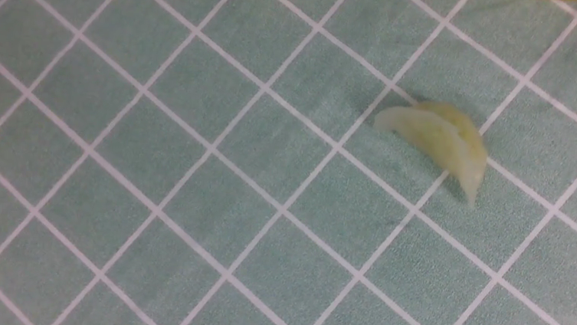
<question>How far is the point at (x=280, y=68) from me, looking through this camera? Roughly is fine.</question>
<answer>14 in</answer>
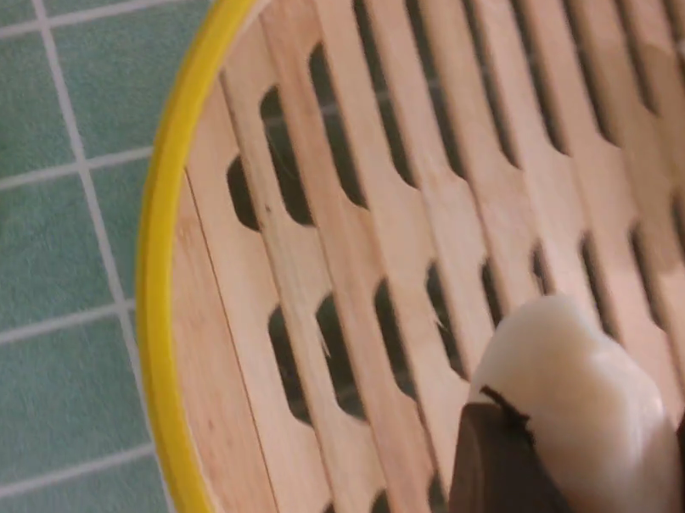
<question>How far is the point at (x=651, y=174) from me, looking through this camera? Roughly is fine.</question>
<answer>9 in</answer>
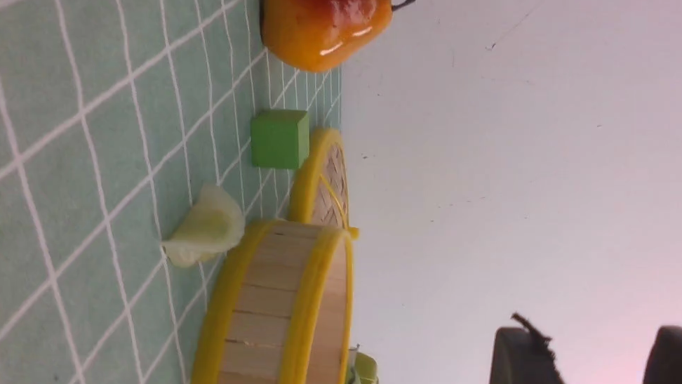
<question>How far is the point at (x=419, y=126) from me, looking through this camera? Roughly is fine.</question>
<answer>32 in</answer>
